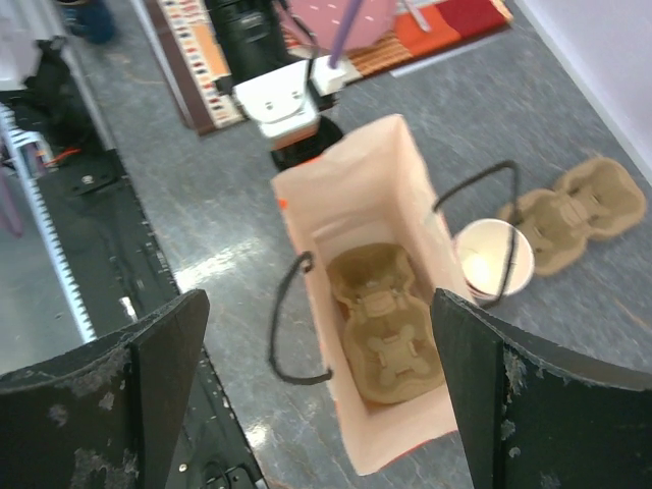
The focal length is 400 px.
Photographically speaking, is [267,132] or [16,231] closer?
[267,132]

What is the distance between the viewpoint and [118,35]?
61.8 cm

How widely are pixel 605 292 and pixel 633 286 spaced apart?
0.045m

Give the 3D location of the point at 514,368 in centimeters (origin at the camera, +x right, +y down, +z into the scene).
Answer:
(4.2, 2.7, 8.7)

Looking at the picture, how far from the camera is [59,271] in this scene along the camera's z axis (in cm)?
51.9

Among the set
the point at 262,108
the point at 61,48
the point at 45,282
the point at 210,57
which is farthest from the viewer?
the point at 210,57

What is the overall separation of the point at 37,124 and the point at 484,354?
0.560m

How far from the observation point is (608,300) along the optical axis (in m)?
0.563

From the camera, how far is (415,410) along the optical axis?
1.118 ft

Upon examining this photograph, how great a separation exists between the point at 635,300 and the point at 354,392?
0.465 m

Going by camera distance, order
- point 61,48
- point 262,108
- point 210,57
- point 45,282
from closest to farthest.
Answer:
point 262,108, point 61,48, point 45,282, point 210,57

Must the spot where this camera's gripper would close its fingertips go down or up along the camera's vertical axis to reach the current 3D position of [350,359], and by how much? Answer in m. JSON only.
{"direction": "down", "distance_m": 0.098}

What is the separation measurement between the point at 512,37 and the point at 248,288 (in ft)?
1.977

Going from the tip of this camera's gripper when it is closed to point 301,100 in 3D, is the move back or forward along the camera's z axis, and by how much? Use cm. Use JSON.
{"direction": "forward", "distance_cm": 12.3}

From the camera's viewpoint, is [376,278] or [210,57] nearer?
[376,278]

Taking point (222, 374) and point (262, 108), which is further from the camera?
point (222, 374)

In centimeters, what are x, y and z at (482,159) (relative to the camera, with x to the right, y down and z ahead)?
(24.1, -13.1, 60.5)

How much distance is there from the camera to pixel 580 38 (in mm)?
647

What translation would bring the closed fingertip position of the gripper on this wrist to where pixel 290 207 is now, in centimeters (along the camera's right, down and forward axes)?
(-2.5, -5.1, 16.9)

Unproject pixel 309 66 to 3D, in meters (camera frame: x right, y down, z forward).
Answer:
(-0.010, -0.123, 0.273)

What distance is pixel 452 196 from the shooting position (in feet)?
1.923

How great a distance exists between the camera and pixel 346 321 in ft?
1.531

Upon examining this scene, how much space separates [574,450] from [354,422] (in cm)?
25.1

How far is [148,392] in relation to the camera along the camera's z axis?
100mm

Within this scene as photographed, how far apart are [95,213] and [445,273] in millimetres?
473

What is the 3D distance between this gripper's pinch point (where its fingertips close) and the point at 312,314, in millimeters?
390

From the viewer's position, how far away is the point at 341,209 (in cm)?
44.1
